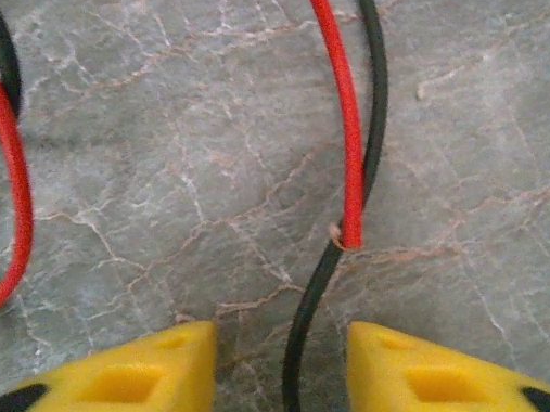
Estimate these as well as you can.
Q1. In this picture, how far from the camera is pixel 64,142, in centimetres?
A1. The camera is 10.0 cm from pixel 64,142.

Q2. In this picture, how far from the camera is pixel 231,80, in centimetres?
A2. The camera is 9.5 cm from pixel 231,80.

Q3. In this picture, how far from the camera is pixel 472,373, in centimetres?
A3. The camera is 7.0 cm from pixel 472,373.

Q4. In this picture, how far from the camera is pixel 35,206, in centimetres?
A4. The camera is 10.1 cm from pixel 35,206.

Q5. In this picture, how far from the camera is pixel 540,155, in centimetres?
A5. The camera is 8.9 cm from pixel 540,155.

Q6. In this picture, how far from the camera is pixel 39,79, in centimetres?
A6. The camera is 10.0 cm from pixel 39,79.

